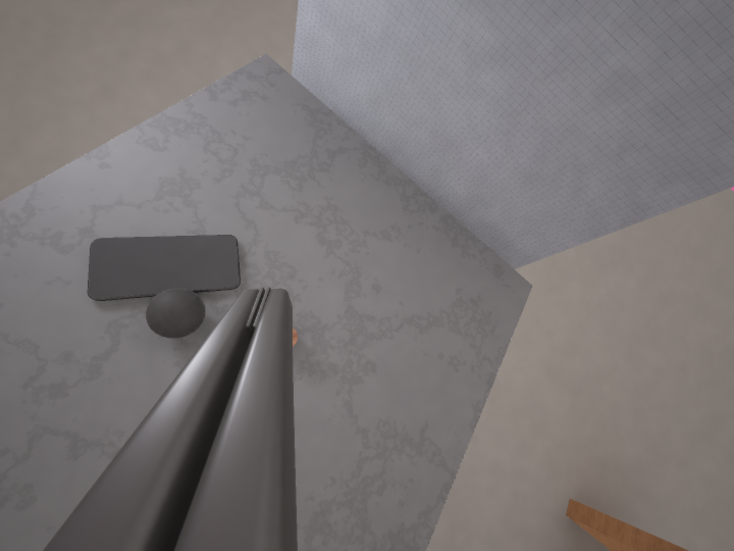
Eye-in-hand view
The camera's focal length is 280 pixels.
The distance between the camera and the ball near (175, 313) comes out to 29.9 centimetres.
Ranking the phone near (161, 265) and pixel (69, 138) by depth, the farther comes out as pixel (69, 138).
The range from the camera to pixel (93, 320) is 31.9 centimetres.
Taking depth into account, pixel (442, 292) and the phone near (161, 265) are 41.0 centimetres apart.
